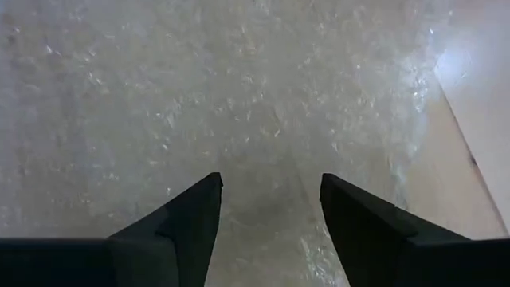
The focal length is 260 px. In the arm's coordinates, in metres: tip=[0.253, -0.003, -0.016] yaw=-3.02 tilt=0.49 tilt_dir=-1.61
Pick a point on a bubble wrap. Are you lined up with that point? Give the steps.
Bubble wrap: at (163, 91)
Where the gripper would land: (278, 187)
Gap right in the picture: about -0.050 m
Gap up in the picture: about 0.041 m
Picture right, in the arm's axes = (cos(yaw), sin(yaw)) = (cos(-3.02), sin(-3.02)) = (-0.993, -0.121)
Picture up, in the arm's axes = (-sin(yaw), cos(yaw)) = (0.121, -0.993)
Move = gap right * picture right + gap up * picture up = -0.050 * (-0.993, -0.121) + 0.041 * (0.121, -0.993) = (0.055, -0.035) m
Target = tip + move = (0.253, -0.003) + (0.055, -0.035) = (0.308, -0.038) m
Length of the move = sqrt(0.055^2 + (-0.035)^2) = 0.065 m
Lined up (within 0.02 m)? 0.065 >= 0.02, so no
